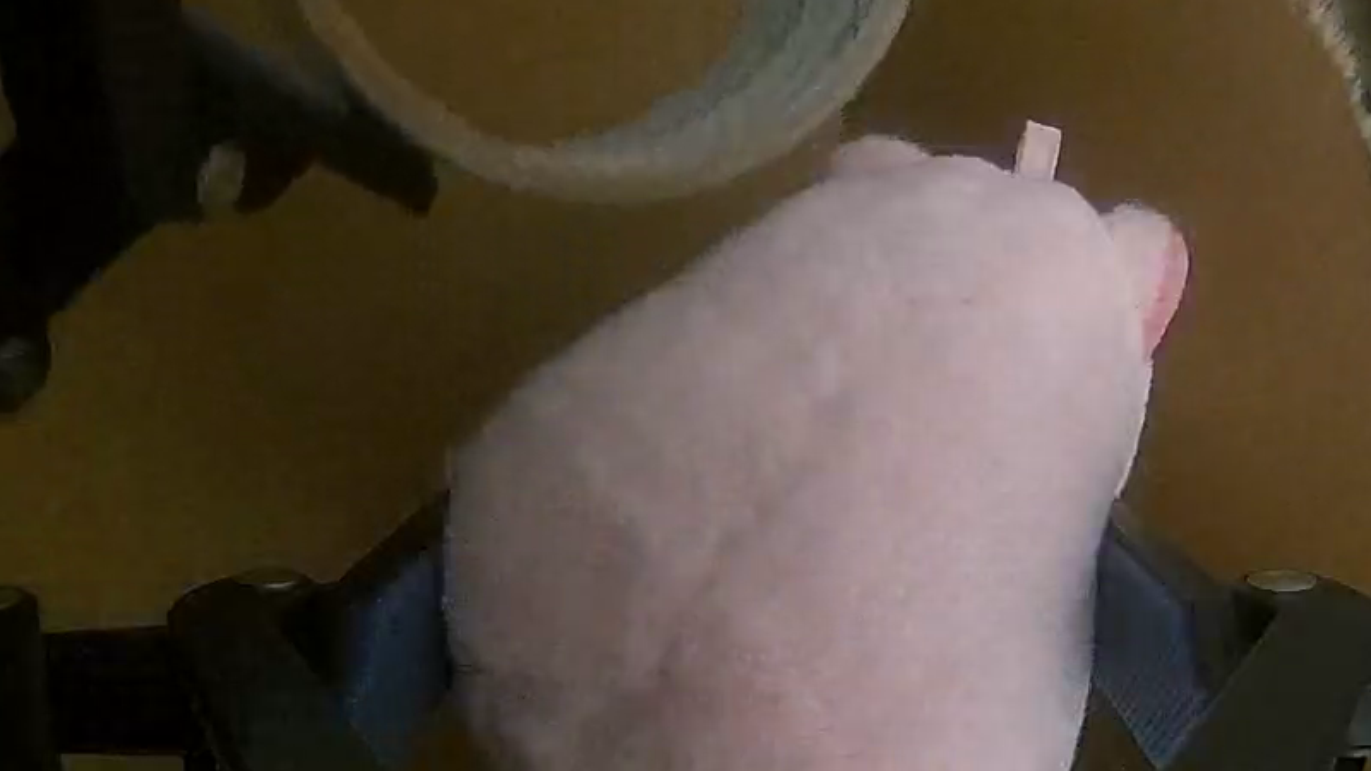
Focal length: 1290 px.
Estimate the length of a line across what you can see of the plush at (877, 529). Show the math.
Actual size ≈ 6.1 cm
Edge pixels: (479, 435), (1093, 580)
Size in pixels = √((1093 − 479)² + (580 − 435)²) = 631 px
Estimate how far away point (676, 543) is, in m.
0.110
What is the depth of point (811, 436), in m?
0.114
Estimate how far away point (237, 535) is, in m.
0.177
